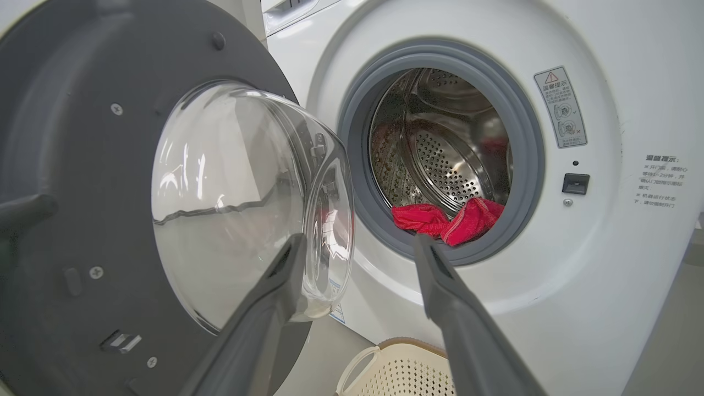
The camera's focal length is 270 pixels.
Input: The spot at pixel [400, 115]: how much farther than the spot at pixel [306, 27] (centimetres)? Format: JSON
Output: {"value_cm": 33.7}
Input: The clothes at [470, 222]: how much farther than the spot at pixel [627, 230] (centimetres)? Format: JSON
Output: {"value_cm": 19.6}
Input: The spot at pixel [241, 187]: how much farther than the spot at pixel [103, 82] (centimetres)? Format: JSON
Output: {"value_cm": 8.1}
